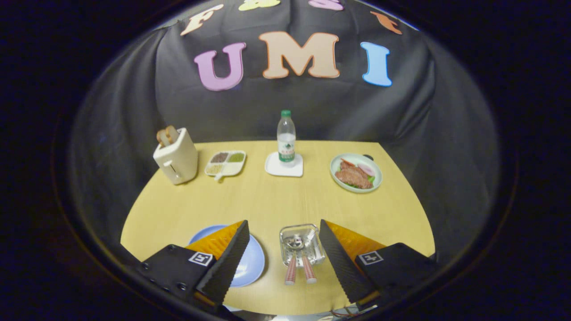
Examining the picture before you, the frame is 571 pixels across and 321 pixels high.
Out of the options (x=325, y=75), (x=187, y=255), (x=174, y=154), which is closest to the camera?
(x=187, y=255)

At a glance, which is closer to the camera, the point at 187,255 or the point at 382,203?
the point at 187,255

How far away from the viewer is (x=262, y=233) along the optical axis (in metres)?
0.336

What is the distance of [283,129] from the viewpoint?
44.5 cm

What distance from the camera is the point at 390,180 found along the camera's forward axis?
1.520ft

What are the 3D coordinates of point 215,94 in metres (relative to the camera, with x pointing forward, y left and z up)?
(0.589, 0.368, 0.418)

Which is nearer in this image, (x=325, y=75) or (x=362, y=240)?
(x=362, y=240)

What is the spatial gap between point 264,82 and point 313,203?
61.1 cm

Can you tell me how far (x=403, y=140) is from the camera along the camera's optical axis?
2.182ft

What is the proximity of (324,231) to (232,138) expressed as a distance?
30.52 inches

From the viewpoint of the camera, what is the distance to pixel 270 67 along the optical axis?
19.58 inches

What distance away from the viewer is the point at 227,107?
0.644 m

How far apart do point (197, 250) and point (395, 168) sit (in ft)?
2.307

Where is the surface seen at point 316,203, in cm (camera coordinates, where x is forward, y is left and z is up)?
(41.5, -8.5, -12.6)

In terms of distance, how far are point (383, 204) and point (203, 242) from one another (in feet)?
1.587

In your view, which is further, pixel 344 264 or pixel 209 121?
pixel 209 121

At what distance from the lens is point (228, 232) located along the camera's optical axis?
108 millimetres

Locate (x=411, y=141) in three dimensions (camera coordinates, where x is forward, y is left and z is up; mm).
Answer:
(648, -767, 174)

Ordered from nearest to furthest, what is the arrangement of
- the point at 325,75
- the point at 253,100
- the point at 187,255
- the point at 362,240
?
1. the point at 187,255
2. the point at 362,240
3. the point at 325,75
4. the point at 253,100

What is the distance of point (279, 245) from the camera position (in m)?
0.309

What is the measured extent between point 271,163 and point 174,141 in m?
0.414

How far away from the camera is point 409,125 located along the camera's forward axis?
0.584 m

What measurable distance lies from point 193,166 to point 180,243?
1.137 ft
